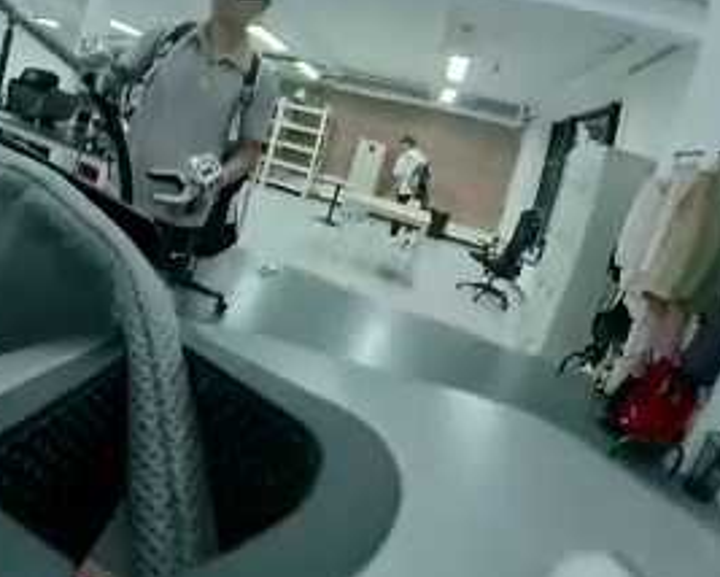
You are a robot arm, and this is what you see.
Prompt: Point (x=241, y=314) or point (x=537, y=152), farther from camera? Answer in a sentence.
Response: Point (x=537, y=152) is more distant.

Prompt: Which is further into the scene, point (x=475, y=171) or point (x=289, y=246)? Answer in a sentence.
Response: I think point (x=475, y=171).

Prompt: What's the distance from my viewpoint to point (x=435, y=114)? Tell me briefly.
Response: 6.49 m from the camera.

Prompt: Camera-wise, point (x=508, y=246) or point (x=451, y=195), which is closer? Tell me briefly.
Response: Point (x=508, y=246), it seems.

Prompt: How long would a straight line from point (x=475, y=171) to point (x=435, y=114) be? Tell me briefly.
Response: 1.08 m

